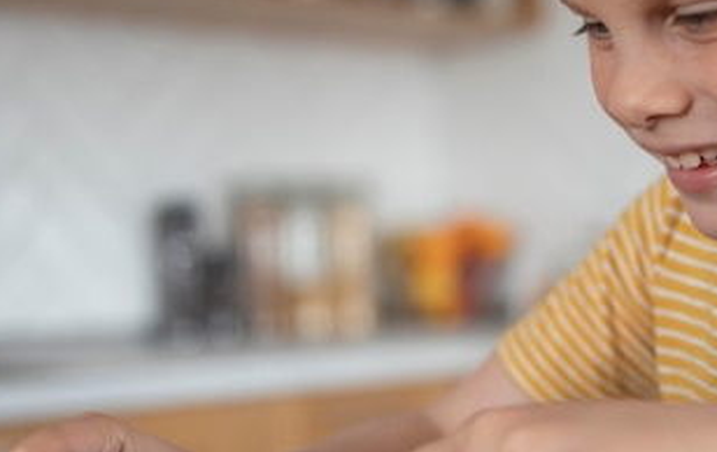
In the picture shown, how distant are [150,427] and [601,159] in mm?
1291

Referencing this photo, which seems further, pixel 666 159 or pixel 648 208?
pixel 648 208

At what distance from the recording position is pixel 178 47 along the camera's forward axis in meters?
2.87

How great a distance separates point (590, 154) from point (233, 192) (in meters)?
0.78

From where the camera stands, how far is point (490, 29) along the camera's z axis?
3090 millimetres

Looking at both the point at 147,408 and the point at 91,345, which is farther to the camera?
the point at 91,345

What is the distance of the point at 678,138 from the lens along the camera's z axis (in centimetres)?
73

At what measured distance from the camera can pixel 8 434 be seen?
1980 millimetres

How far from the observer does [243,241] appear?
286cm

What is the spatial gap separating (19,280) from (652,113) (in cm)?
208

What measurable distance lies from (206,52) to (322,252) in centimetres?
49

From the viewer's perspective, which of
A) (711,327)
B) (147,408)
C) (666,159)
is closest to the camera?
(666,159)

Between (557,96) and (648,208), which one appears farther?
(557,96)

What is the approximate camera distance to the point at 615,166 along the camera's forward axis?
9.66 feet

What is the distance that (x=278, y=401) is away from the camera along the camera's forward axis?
2.30 m

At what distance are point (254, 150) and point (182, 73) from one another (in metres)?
0.25

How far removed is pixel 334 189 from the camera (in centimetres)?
316

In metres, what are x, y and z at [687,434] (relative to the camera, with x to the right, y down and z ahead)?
(0.13, 0.09, 0.56)

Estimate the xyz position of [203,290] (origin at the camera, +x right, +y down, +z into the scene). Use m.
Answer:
(-0.31, 0.13, 2.73)

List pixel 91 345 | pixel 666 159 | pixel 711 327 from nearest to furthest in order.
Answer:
pixel 666 159 < pixel 711 327 < pixel 91 345

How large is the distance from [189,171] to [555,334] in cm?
197

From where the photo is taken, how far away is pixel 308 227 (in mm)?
2919

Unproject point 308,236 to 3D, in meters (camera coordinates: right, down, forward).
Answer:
(-0.11, 0.02, 2.90)
